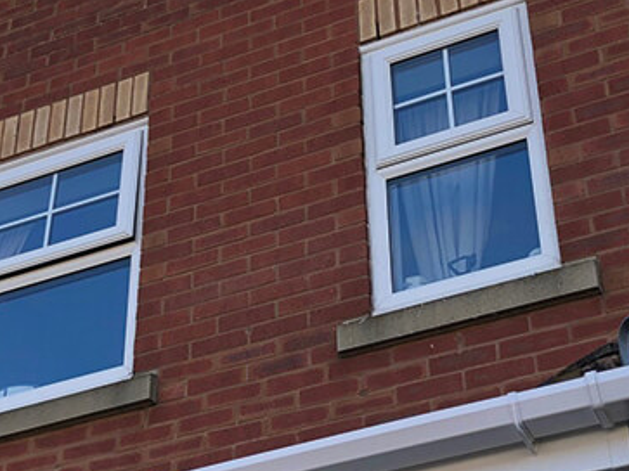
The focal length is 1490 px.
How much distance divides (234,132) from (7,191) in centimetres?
136

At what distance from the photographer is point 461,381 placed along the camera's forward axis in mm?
5780

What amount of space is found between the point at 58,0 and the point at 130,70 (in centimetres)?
92

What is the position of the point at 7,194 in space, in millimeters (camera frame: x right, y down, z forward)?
(-1588, -211, 7753)

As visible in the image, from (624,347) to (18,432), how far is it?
3.23 m

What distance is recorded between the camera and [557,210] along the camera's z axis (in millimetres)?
6094

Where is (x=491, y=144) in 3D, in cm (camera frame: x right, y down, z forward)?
(77, -39, 648)

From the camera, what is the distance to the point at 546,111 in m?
6.40

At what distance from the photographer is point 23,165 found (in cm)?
776

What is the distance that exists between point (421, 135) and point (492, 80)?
0.40 metres

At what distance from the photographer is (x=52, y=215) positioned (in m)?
7.47

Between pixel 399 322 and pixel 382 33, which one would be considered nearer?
pixel 399 322

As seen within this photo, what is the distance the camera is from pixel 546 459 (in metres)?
4.19

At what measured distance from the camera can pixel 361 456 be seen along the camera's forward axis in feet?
14.2

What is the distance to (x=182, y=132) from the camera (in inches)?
290

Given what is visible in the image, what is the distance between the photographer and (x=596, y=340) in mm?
5616

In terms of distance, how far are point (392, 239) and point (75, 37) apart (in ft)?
8.59

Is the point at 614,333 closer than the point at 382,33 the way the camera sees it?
Yes

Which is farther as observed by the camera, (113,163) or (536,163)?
(113,163)

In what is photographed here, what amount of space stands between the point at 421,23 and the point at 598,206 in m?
1.49

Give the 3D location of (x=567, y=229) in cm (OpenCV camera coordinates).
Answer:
(102, -2, 603)
